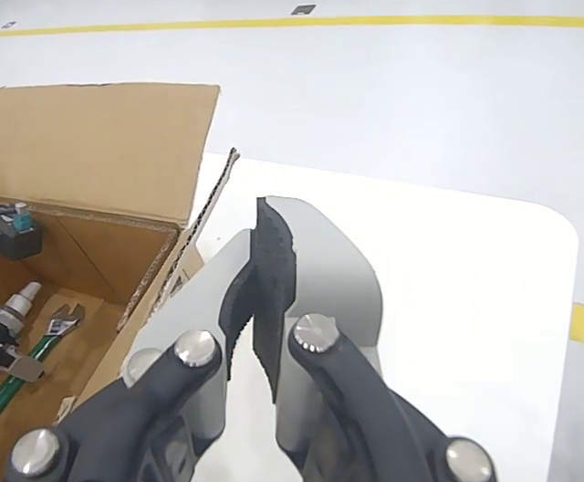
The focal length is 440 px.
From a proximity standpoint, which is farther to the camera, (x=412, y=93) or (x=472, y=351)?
(x=412, y=93)

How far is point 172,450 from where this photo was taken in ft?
0.257

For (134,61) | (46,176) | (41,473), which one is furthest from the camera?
(134,61)

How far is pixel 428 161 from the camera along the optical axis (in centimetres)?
145.9

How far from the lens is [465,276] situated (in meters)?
0.445

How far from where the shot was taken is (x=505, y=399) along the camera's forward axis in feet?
1.199

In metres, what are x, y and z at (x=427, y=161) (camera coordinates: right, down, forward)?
(0.437, -0.258, 1.459)

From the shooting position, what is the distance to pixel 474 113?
61.79 inches

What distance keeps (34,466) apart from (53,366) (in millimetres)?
467

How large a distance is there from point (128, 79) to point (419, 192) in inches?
85.60

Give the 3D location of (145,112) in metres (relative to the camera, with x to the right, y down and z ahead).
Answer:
(-0.130, -0.110, 0.372)

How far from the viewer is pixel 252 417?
395 mm

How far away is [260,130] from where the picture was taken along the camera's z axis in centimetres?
174.1

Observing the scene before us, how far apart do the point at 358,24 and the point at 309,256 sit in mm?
2327

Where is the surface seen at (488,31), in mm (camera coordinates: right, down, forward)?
(845, -902, 1894)

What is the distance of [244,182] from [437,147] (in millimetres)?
1074

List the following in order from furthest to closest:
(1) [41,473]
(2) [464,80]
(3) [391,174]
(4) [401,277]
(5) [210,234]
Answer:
(2) [464,80] > (3) [391,174] > (5) [210,234] > (4) [401,277] > (1) [41,473]

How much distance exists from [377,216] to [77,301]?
0.371 meters

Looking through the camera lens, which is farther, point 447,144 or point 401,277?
point 447,144

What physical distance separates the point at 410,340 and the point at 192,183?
9.60 inches

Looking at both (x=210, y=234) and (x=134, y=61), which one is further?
(x=134, y=61)

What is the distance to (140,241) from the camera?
0.376m

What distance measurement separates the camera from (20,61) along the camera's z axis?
2766 mm
